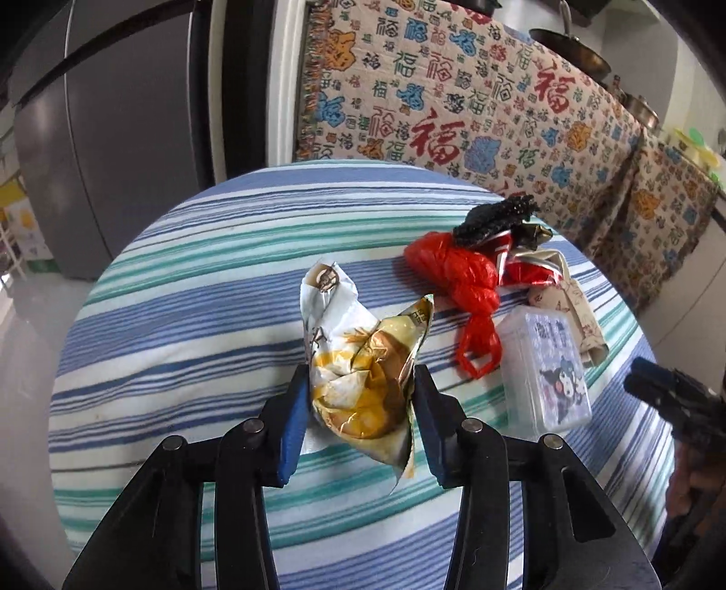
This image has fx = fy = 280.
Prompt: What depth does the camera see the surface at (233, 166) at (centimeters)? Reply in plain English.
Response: The camera sees the surface at (233, 166) at a depth of 47.9 cm.

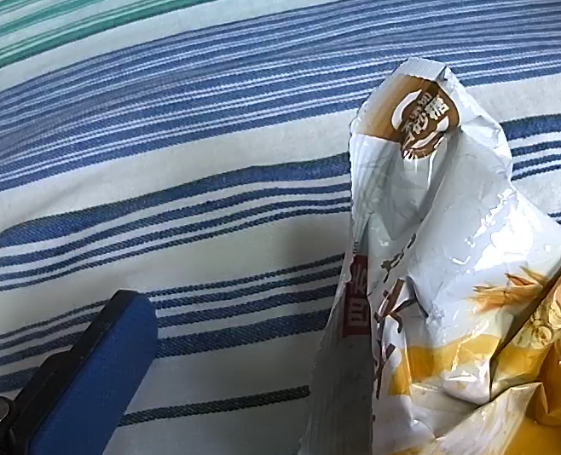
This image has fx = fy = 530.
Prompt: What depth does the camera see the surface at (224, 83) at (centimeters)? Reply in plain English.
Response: The camera sees the surface at (224, 83) at a depth of 15.1 cm.

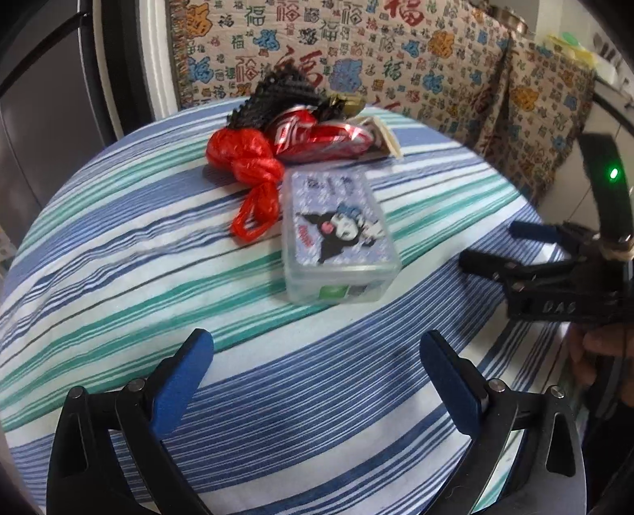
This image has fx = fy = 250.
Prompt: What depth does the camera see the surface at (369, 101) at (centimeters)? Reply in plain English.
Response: The camera sees the surface at (369, 101) at a depth of 57.2 cm.

